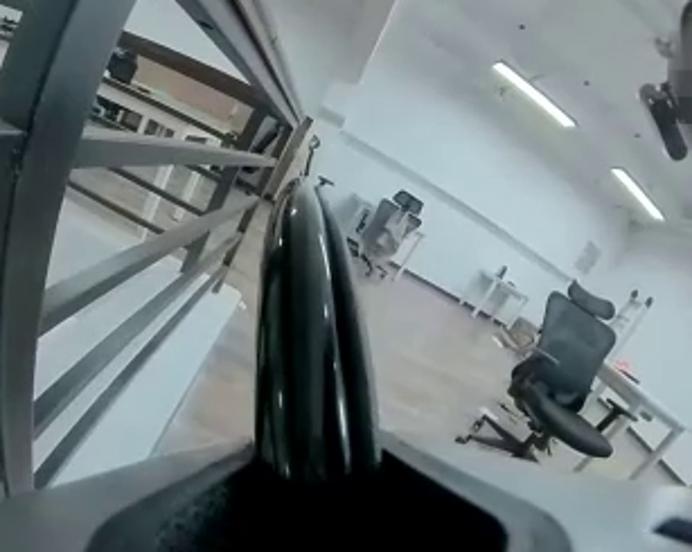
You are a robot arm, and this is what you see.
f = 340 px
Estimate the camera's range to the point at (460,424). I'd say 1.88 m.
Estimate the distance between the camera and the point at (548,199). Close to 5.32 m.
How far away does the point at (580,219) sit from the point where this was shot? About 5.46 m from the camera.
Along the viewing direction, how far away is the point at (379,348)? The depth is 2.32 m.
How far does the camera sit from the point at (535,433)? 1.59 m or so.
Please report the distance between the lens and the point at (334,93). 4.48 m or so.
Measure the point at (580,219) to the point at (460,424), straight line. Roughly 5.34 m in a straight line.
